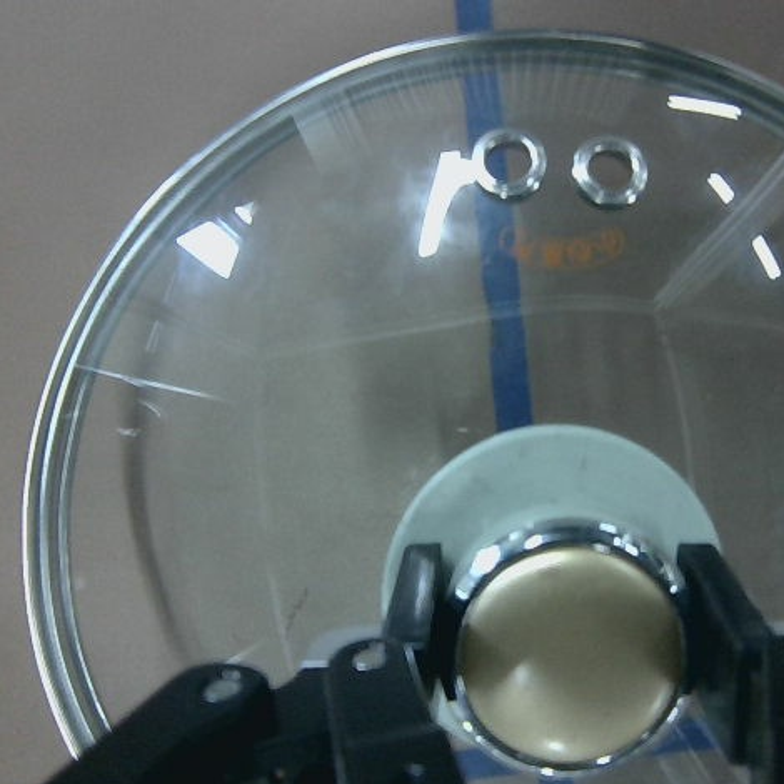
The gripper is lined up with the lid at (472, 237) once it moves 2.2 cm left and 6.9 cm up.
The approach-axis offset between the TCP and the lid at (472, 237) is 5.7 cm.
